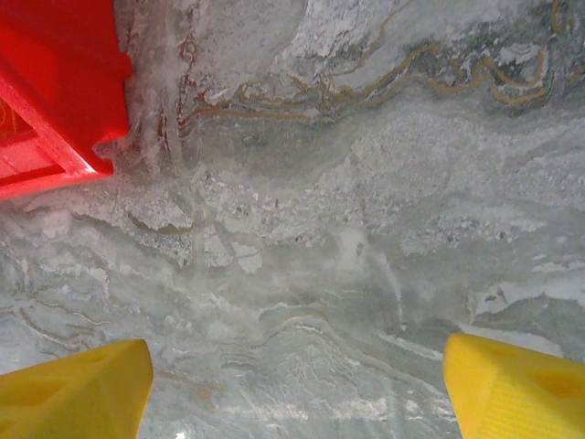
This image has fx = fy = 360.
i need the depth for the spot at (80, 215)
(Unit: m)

Around 0.196 metres

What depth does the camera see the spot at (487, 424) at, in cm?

Around 7.4 centimetres

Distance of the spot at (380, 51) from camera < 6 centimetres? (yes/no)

No

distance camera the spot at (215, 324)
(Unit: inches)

Around 6.6 inches

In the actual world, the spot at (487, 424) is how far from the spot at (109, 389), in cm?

Around 8.0 centimetres

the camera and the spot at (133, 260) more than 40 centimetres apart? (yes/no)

No

